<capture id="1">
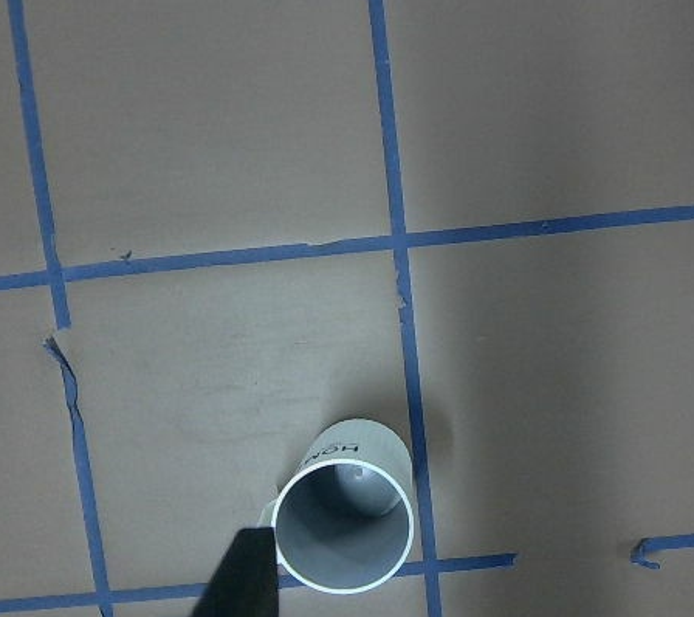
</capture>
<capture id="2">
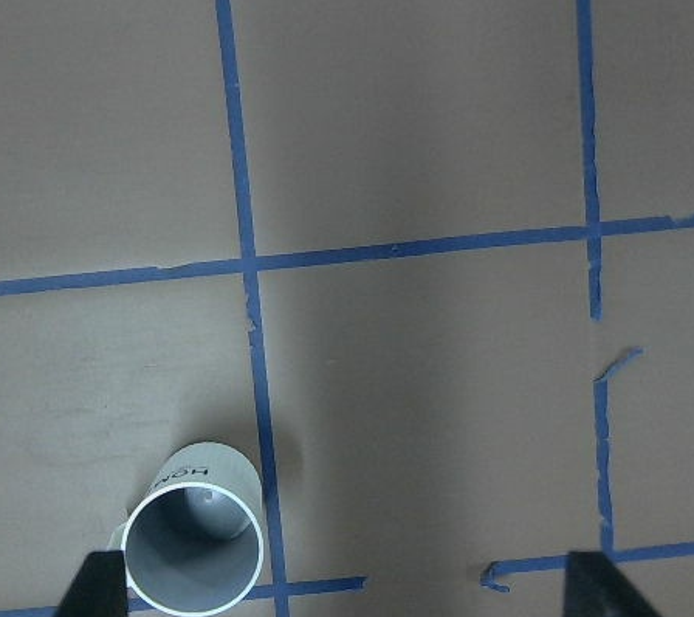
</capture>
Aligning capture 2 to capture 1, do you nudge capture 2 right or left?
right

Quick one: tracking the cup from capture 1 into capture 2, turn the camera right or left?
left

